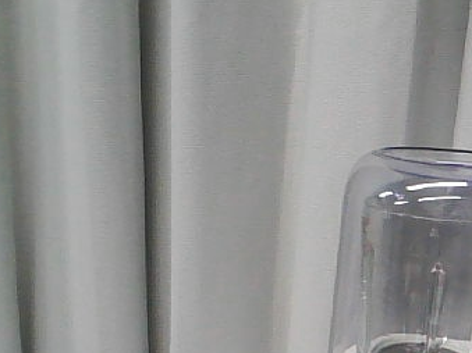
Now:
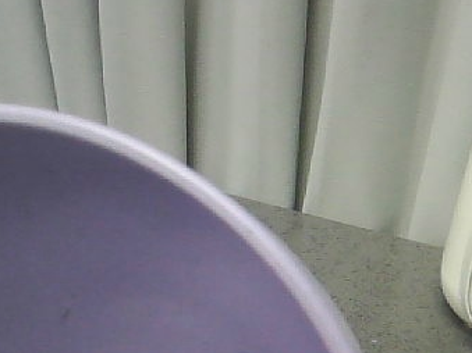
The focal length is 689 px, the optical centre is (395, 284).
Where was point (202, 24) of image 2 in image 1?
[37, 300]
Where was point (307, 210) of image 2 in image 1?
out of view
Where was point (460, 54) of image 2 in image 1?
[301, 304]
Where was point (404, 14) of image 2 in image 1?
[242, 273]
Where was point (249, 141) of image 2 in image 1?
out of view
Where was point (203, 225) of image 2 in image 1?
out of view
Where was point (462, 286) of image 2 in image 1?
out of view
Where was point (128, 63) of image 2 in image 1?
out of view
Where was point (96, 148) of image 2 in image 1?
out of view
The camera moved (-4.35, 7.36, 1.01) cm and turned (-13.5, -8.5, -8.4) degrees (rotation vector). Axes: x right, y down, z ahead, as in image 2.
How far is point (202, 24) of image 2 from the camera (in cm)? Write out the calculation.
Match in image 1: (37, 300)
Lens distortion: small
Corrected for the turn = (37, 300) rotated by (13.5, 8.5, 8.4) degrees = (163, 96)
Parallax in y = 96 − 24 = 72 px
Pixels from centre = 96 − 284 = -188 px
Depth = (focal length × move down − pixels from centre × move ahead) ÷ parallax = (689 × 7.36 − (-188) × 1.01) ÷ 72 = (5071.04 − (-189.88)) ÷ 72 = 5260.92 ÷ 72 = 73.1 cm
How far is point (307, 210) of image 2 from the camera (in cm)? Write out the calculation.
Match in image 1: out of view, so can't triangulate
Estimated depth ≈ 77.4 cm
